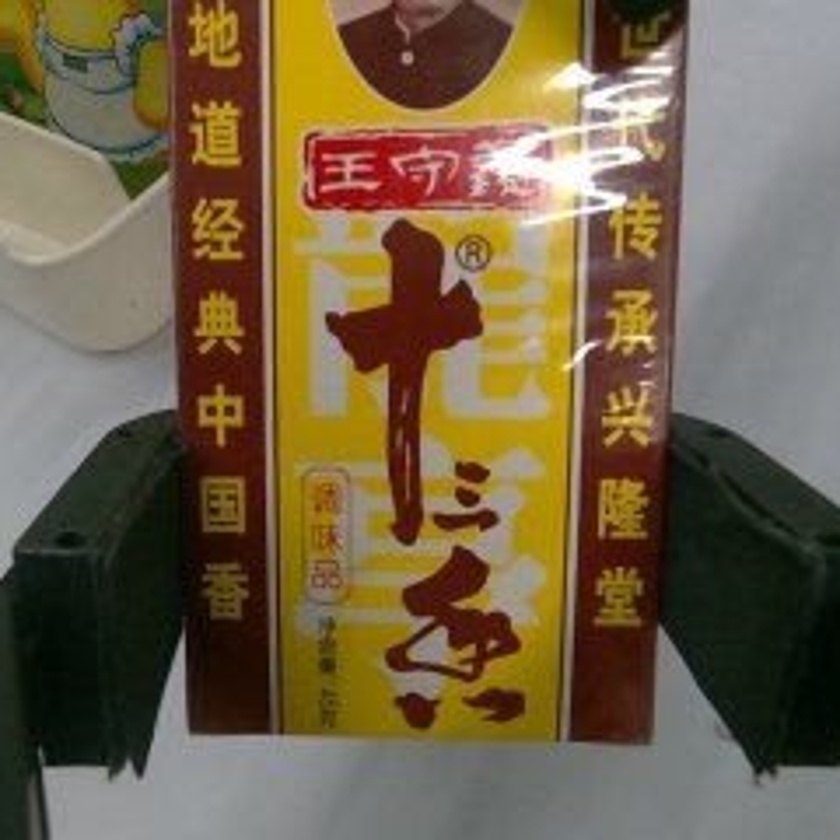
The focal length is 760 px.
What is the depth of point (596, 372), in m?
0.08
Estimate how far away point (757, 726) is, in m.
0.07
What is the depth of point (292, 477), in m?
0.08
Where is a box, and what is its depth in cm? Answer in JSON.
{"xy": [425, 162], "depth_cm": 7.8}
